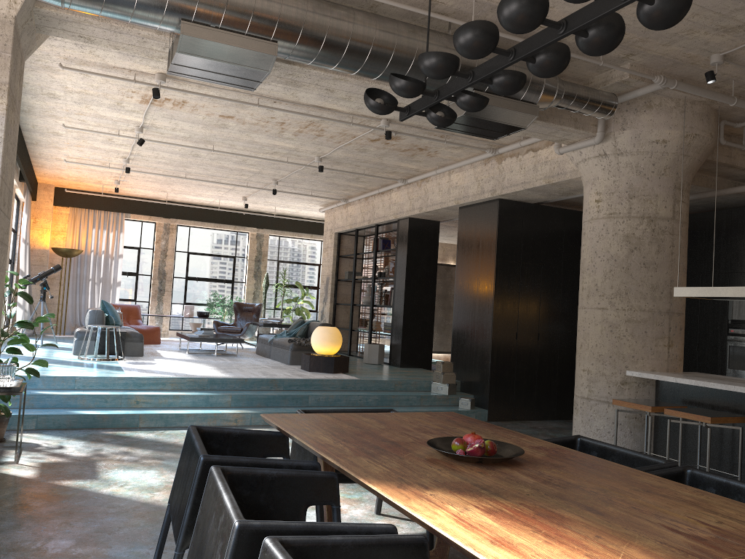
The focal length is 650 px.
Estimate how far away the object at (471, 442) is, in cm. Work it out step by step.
Edge pixels: (452, 444), (484, 444)
Real span ≈ 14.6 cm
Apparent span = 484 - 452 = 32 px
Depth = focal length * real span / apparent span = 650 * 14.6 / 32 = 296.6 cm
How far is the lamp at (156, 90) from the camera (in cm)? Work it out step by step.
Edge pixels: (161, 72), (156, 99)
Real span ≈ 28.2 cm
Apparent span = sqrt((161 - 156)^2 + (99 - 72)^2) = 27 px
Depth = focal length * real span / apparent span = 650 * 28.2 / 27 = 678.9 cm
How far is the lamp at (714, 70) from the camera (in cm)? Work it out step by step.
Edge pixels: (719, 53), (708, 84)
Real span ≈ 28.7 cm
Apparent span = sqrt((719 - 708)^2 + (84 - 53)^2) = 33 px
Depth = focal length * real span / apparent span = 650 * 28.7 / 33 = 565.3 cm
